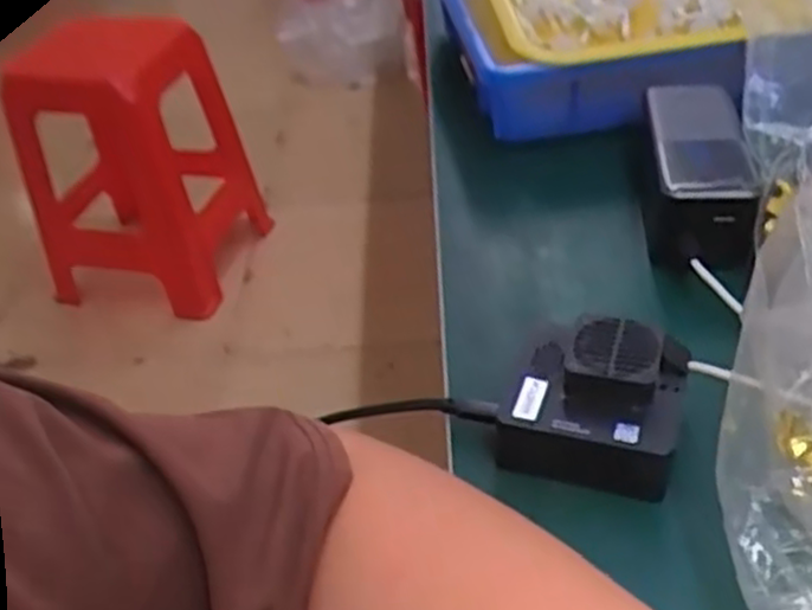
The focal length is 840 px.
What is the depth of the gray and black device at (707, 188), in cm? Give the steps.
Opposite edges: (709, 84), (709, 268)
Actual size ≈ 11.1 cm
Size in pixels = 268 - 84 = 184 px
Depth = focal length × actual size / size in pixels = 840 × 11.1 / 184 = 50.7 cm
